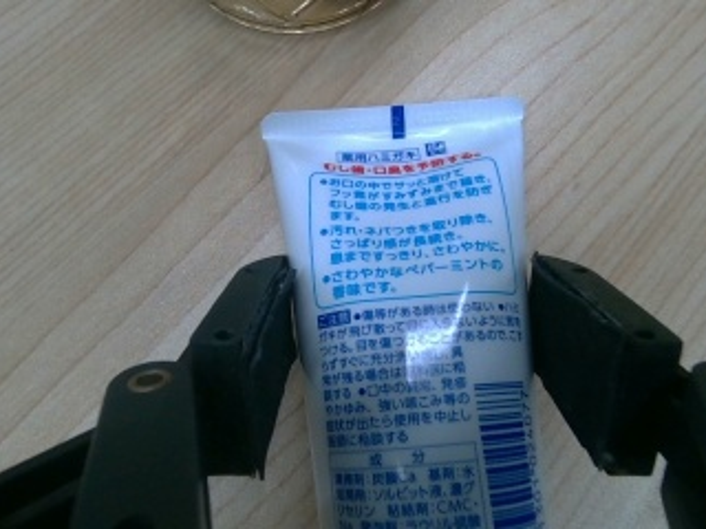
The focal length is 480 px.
Relative to the camera, pixel (640, 214) sits at a depth of 116 mm.
The distance separating pixel (321, 144) and pixel (598, 89) is roughly 77 mm.
Along the depth axis, pixel (151, 228) lies beyond pixel (493, 375) by 34 mm.
The camera's distance to pixel (598, 89) comes out to 120 mm.
Seen from the camera, pixel (285, 336) lies at a depth of 87 mm.
From the lens, pixel (301, 49) is about 125 mm away.
The vector from pixel (493, 375) to pixel (640, 214) has a length of 63 mm.
